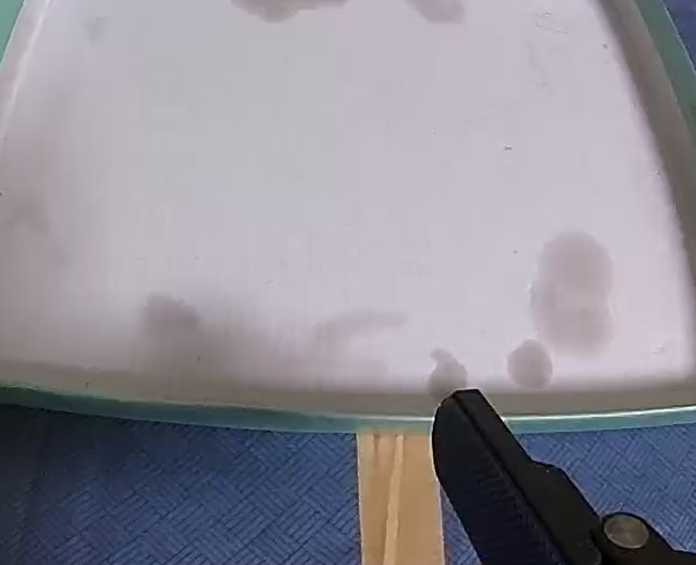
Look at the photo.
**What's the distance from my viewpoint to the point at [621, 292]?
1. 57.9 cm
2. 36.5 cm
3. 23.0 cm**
3.

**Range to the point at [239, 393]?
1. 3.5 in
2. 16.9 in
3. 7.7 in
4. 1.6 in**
3.

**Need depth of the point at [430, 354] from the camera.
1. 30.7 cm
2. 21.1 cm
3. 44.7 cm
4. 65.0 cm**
2.

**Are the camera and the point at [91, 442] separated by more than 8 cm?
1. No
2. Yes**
2.

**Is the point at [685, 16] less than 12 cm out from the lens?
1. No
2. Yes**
1.

